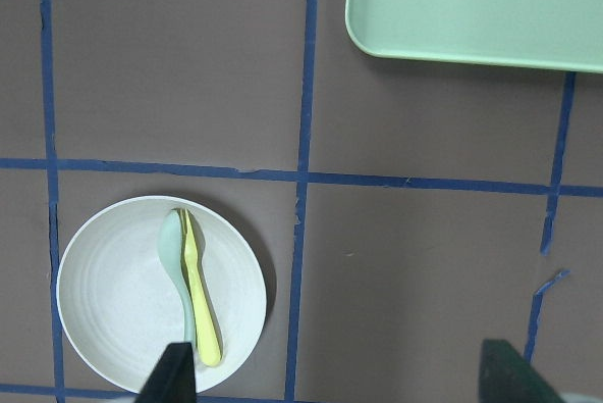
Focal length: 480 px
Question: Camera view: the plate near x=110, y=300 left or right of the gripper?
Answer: left

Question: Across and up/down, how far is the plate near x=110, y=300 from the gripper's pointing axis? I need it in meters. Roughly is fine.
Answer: left 0.21 and down 0.09

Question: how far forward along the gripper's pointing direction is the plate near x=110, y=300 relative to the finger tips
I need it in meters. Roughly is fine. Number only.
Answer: 0.30

